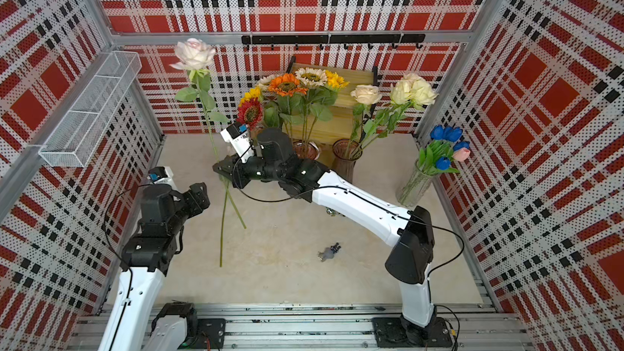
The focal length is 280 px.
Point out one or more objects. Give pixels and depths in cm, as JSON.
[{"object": "beige daisy flower", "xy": [314, 79], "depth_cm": 74.9}, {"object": "yellow flower back", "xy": [255, 91], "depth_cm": 75.4}, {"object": "clear glass vase", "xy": [420, 183], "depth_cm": 90.3}]
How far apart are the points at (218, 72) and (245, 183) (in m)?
0.571
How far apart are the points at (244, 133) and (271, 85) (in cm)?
20.7
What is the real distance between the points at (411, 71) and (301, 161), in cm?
72.5
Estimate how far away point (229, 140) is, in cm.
63.7
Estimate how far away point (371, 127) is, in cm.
79.3
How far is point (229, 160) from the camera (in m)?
0.656
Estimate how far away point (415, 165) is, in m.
0.889
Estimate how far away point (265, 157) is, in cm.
59.0
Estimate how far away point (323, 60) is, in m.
1.013
